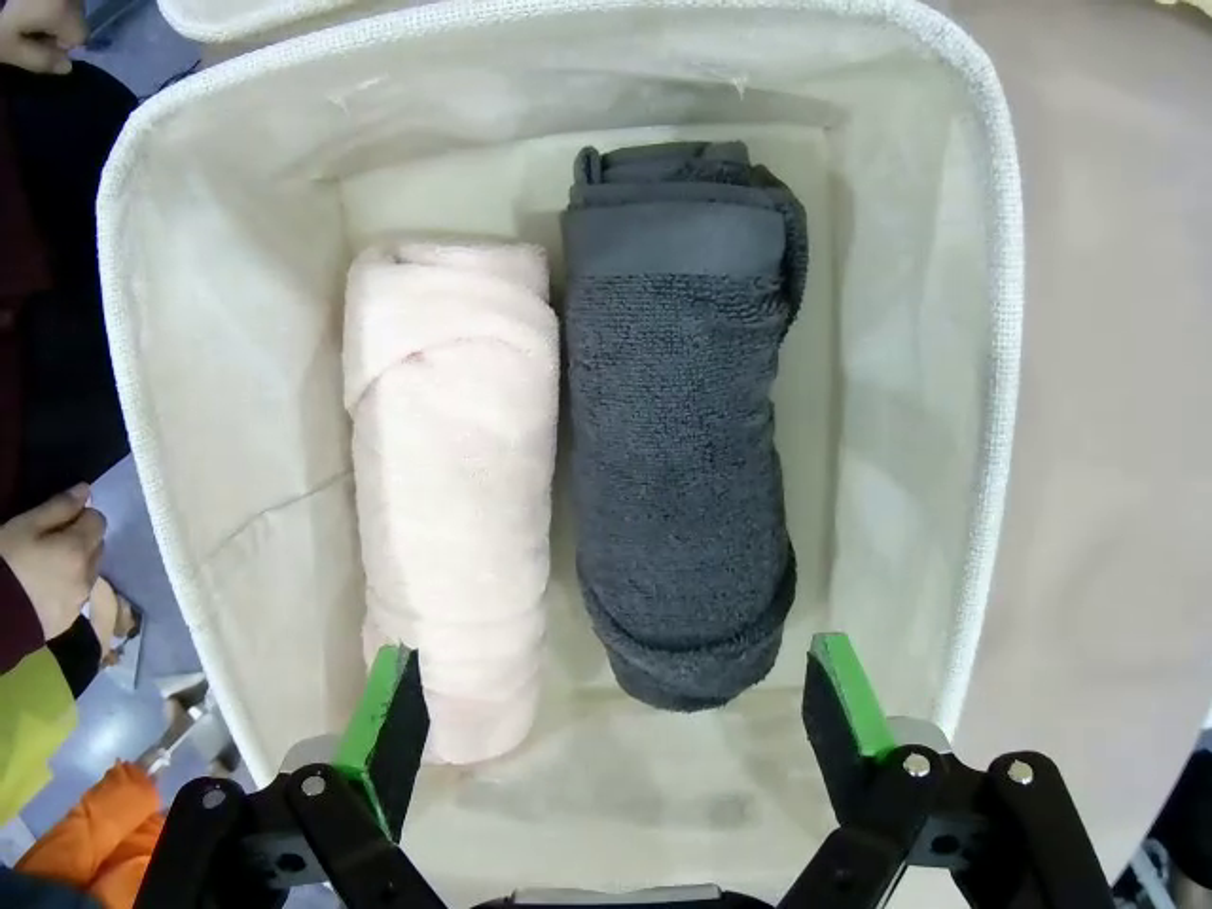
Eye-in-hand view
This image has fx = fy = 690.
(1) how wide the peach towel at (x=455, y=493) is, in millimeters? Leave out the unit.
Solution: 73
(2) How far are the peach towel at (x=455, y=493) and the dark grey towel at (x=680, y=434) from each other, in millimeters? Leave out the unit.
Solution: 80
